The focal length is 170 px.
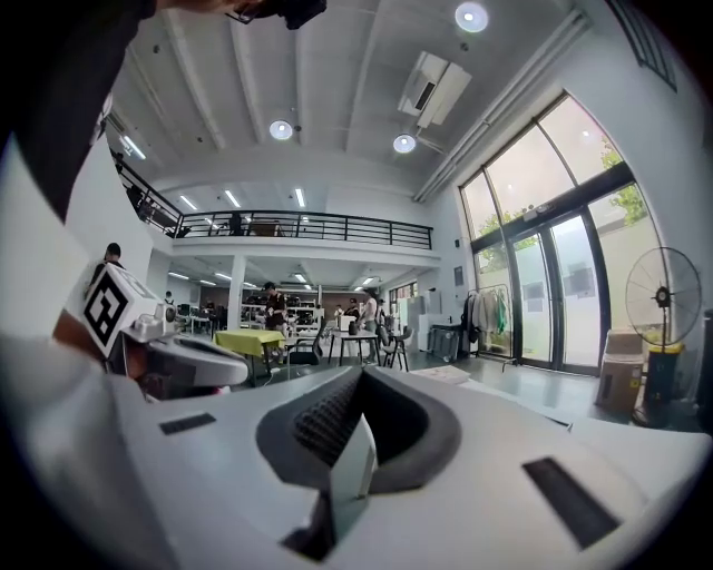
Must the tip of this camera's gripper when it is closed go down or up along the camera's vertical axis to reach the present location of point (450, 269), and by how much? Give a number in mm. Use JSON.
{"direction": "up", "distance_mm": 422}

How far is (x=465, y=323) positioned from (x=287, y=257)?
4351mm

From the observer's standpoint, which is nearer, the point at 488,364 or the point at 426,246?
the point at 488,364

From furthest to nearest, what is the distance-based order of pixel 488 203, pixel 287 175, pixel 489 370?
pixel 287 175 → pixel 488 203 → pixel 489 370

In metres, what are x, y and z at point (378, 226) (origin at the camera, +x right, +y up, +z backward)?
(0.446, 1.615, -4.576)

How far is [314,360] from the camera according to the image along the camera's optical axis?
2031 millimetres

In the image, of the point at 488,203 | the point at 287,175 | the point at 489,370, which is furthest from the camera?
the point at 287,175

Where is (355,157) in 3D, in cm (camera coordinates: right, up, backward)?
(-20.6, 410.0, -471.7)

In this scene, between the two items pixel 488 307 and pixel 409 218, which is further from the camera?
pixel 409 218

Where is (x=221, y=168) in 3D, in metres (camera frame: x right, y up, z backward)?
(-4.607, 3.778, -3.907)

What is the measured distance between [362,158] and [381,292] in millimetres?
5100

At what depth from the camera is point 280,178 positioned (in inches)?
172.34

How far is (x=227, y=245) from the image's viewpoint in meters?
3.62

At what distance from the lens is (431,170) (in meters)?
4.44

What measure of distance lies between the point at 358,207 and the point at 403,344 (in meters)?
3.97

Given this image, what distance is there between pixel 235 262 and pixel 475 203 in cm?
618.5

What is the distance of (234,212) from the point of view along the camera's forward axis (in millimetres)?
3990

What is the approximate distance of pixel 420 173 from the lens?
5.04m

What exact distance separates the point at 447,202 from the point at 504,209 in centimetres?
174.0

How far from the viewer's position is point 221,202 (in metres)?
5.75

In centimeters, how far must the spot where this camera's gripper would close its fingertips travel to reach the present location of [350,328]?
244.4

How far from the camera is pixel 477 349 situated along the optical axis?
3.20m

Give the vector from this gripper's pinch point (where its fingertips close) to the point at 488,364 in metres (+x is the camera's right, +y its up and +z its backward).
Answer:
(2.465, -1.518, -2.555)

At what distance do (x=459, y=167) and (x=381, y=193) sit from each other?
7.968ft

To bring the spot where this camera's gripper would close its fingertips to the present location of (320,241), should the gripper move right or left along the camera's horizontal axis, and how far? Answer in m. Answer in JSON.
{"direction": "left", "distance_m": 0.997}

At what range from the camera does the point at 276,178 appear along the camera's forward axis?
14.300ft
